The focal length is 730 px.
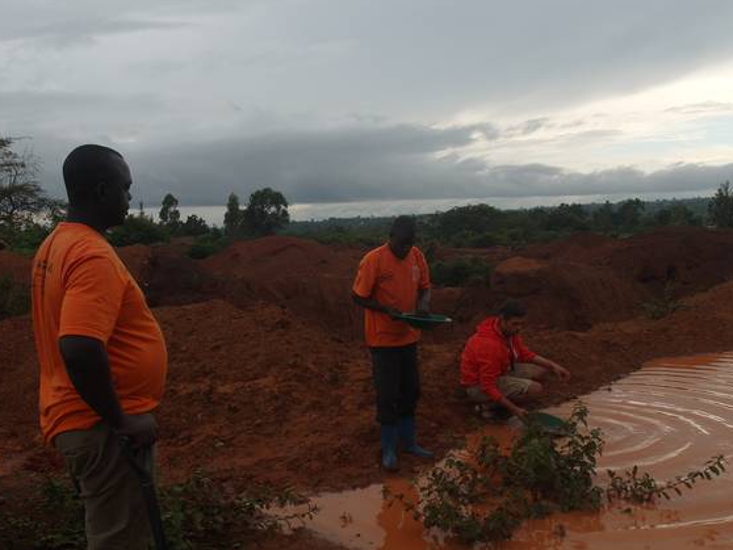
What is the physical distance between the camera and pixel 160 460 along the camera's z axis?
248 inches

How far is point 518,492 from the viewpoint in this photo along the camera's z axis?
14.8 feet

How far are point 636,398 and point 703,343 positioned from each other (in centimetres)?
346

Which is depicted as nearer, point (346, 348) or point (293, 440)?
point (293, 440)

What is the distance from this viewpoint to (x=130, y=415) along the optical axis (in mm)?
2417

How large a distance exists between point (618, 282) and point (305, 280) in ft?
26.2

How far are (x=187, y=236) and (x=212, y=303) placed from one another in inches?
1047

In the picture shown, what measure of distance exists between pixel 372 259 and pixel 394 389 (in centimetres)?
95

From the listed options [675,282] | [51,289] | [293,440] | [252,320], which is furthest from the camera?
[675,282]

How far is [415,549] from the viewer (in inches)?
163

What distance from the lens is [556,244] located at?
28.4m

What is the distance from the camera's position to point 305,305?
16856 mm

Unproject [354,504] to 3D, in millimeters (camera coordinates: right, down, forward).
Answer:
(-84, 1539, 4888)

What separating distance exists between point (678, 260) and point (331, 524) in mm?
20071

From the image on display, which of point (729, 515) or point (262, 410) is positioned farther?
point (262, 410)

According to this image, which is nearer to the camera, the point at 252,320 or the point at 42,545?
the point at 42,545

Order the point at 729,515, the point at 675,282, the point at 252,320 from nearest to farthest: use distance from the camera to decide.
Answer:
the point at 729,515 → the point at 252,320 → the point at 675,282

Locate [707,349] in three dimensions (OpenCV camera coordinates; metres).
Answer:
(4.58, 1.01, 9.88)

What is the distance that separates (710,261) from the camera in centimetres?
2262

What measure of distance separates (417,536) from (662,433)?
274 cm

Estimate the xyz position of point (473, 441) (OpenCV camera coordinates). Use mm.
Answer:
(909, 1420, 6226)

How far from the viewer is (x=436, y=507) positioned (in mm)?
4110

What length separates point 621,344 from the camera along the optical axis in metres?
10.2
